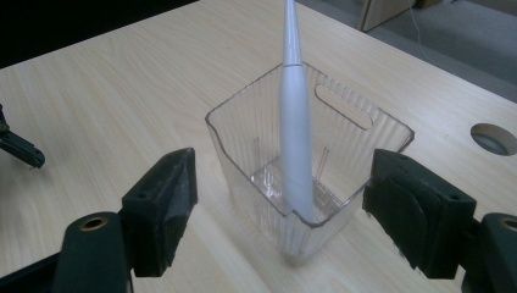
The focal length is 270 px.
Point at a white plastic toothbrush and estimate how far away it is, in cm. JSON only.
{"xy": [294, 141], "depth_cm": 19.7}
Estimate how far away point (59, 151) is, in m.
0.31
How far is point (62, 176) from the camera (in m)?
0.29
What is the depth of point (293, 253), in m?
0.20
